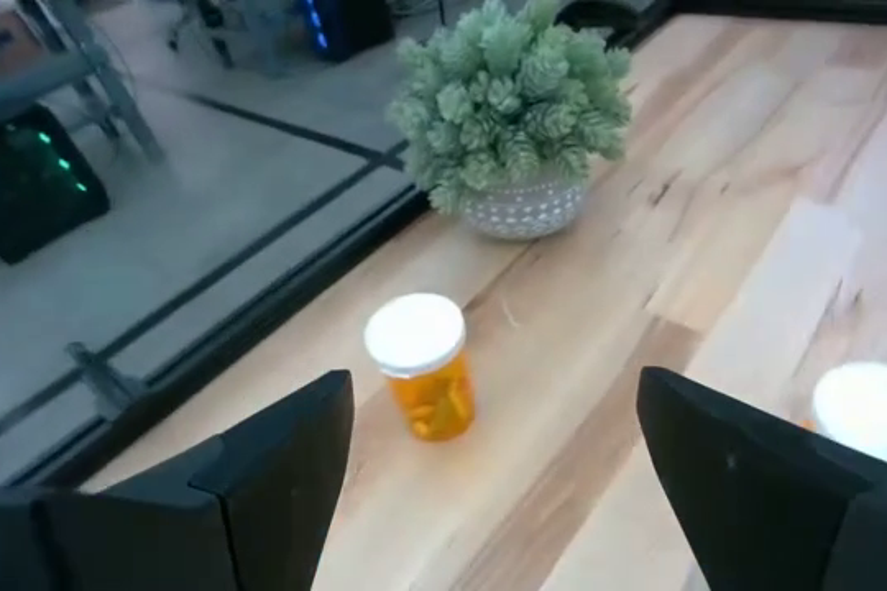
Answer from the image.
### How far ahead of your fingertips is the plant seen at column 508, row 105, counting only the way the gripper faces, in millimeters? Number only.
229

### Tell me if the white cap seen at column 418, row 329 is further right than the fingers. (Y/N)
N.

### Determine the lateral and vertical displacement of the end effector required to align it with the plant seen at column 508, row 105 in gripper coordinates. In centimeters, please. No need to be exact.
right: 2, then up: 6

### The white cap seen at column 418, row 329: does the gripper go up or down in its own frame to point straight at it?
down

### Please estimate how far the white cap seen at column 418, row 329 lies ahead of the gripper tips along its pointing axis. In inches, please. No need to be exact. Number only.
5

